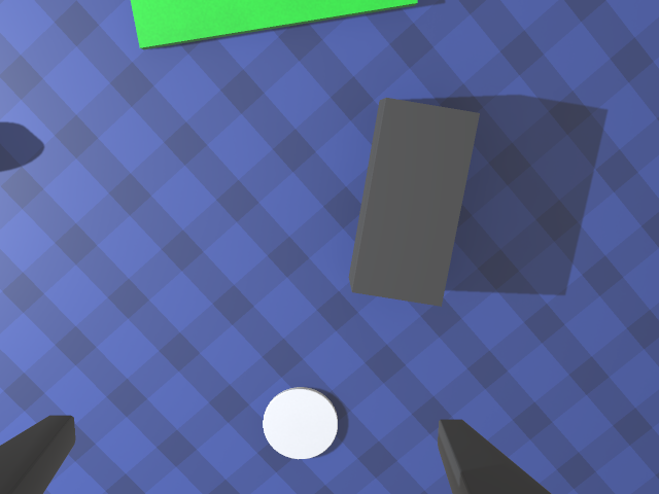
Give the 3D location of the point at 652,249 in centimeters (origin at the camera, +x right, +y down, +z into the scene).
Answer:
(10.4, 0.1, 22.4)

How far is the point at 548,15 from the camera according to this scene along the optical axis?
0.211 m

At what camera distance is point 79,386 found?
228 millimetres

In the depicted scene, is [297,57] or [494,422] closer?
[297,57]

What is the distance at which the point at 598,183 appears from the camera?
0.721ft

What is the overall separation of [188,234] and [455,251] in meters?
0.085

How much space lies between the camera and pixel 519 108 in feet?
0.706

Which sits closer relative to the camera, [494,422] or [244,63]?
[244,63]

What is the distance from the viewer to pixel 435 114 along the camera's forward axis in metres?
0.194

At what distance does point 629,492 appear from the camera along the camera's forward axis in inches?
9.38

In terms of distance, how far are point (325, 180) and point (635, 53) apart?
103mm

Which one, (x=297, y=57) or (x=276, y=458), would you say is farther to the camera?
(x=276, y=458)

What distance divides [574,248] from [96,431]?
0.168 m

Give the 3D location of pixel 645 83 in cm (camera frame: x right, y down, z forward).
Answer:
(9.7, -5.0, 21.5)

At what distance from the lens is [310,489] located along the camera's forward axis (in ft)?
0.773

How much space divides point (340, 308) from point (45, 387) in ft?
0.331

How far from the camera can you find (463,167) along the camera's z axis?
0.646ft

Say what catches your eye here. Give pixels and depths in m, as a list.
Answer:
- block [412,201]: 0.198 m
- coin [300,423]: 0.229 m
